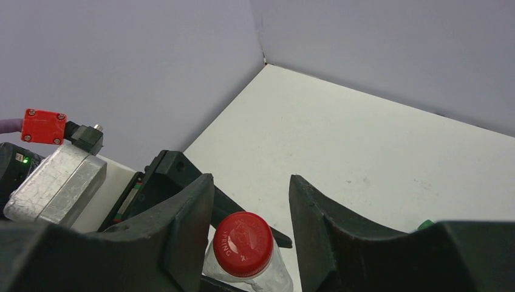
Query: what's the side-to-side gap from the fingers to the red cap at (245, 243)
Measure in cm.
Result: Left 0.2 centimeters.
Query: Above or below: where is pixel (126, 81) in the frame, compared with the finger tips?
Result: Above.
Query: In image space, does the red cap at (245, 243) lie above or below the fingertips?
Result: Below.
